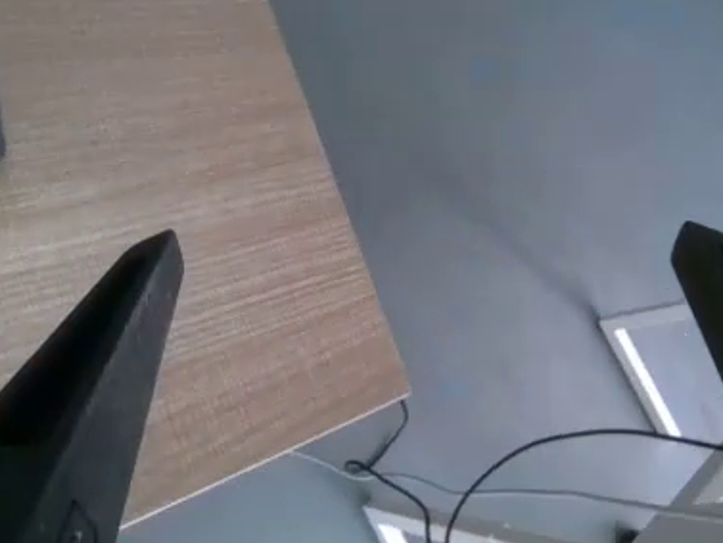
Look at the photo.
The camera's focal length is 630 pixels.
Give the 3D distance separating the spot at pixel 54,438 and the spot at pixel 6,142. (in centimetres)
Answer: 26.1 cm
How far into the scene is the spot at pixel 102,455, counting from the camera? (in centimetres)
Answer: 8.4 cm
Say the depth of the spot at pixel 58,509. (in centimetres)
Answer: 7.1 cm
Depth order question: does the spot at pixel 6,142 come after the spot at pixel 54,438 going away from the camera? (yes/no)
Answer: yes
